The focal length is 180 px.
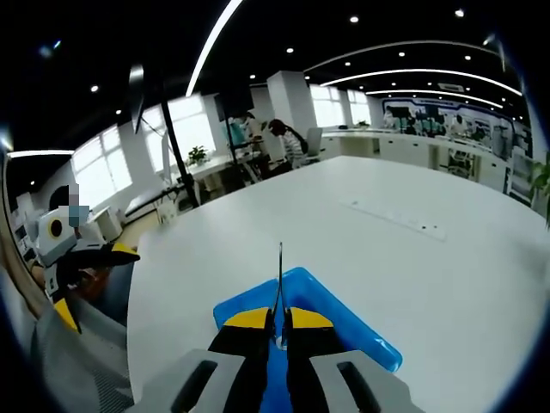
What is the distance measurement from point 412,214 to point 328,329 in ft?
1.371

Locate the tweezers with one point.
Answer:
(280, 277)

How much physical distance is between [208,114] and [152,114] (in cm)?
135.7

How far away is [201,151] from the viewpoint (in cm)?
272.5

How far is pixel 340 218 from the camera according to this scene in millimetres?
405

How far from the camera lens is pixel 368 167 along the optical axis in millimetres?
749

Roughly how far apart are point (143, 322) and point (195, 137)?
425.9cm

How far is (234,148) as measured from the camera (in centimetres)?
170.0

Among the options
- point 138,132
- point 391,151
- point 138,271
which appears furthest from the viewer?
point 138,132

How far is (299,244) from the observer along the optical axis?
1.154ft

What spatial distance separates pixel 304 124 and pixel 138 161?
377.7cm

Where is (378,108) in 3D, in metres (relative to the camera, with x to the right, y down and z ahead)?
(3.924, -4.354, 5.217)

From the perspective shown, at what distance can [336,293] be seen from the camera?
0.231 meters

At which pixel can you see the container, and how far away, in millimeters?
(352, 331), 143 millimeters

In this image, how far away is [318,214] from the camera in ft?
1.451

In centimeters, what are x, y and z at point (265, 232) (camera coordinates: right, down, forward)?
(-2.6, 2.6, 41.7)

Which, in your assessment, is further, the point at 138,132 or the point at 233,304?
the point at 138,132

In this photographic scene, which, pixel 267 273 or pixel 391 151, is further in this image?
pixel 391 151

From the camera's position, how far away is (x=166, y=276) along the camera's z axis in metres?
0.330
